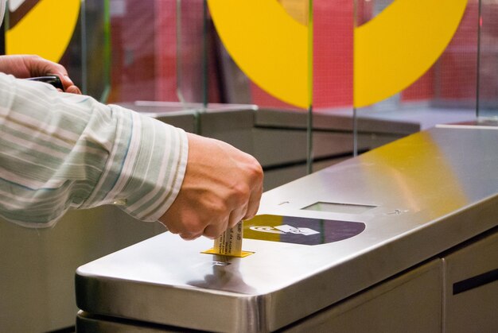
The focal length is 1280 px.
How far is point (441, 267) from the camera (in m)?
1.492
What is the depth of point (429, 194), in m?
1.609
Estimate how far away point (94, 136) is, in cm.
121.3
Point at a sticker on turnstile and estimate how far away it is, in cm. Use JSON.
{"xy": [299, 229], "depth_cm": 147.8}
